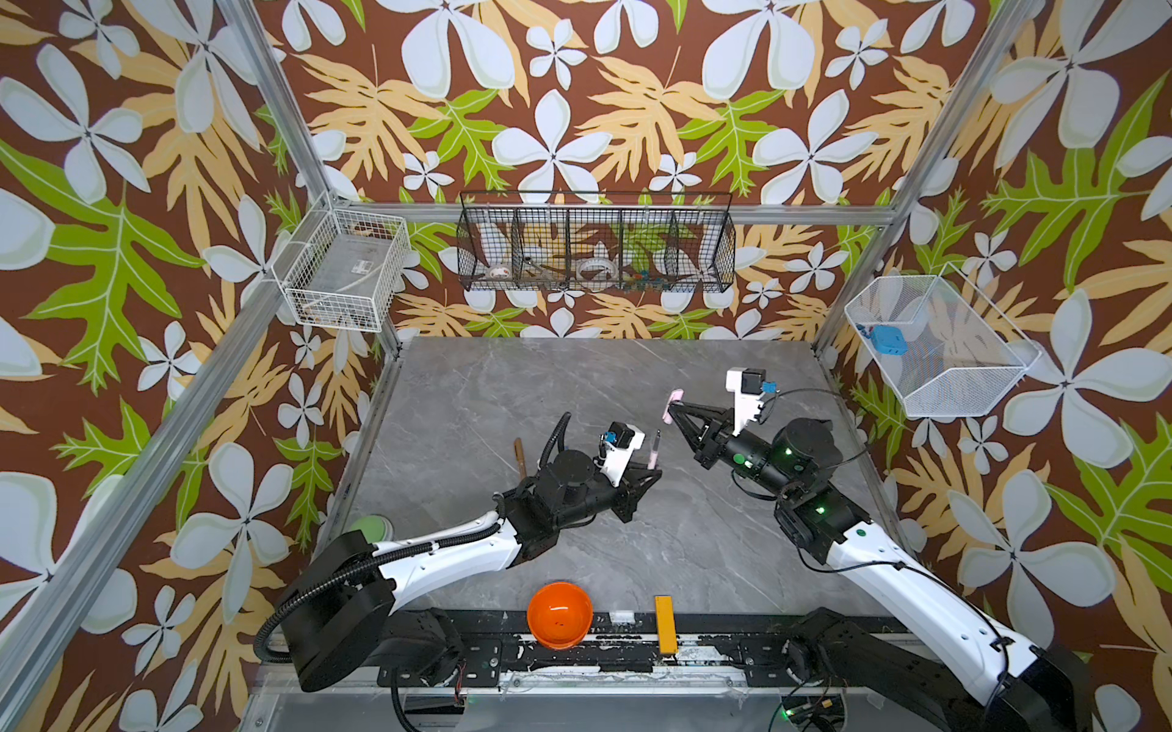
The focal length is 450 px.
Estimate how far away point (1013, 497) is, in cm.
70.0
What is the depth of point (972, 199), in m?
0.782
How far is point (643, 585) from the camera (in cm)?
84.0
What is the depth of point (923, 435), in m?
0.877
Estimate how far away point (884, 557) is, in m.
0.500
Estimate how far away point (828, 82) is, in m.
0.775
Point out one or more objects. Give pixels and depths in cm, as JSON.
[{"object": "yellow block", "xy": [665, 613], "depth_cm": 79.9}, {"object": "aluminium corner frame post", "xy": [991, 57], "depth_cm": 72.7}, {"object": "orange bowl", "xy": [559, 614], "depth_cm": 78.8}, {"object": "black base rail", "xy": [615, 646], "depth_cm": 77.7}, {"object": "blue object in basket", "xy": [887, 339], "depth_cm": 86.9}, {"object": "black wire basket", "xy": [518, 240], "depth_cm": 98.4}]
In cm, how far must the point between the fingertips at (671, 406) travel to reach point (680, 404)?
1.4
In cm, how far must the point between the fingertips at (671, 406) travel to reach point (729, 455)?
11.4
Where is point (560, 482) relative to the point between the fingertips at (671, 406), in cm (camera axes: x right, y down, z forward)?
-16.6, 9.4, -11.0
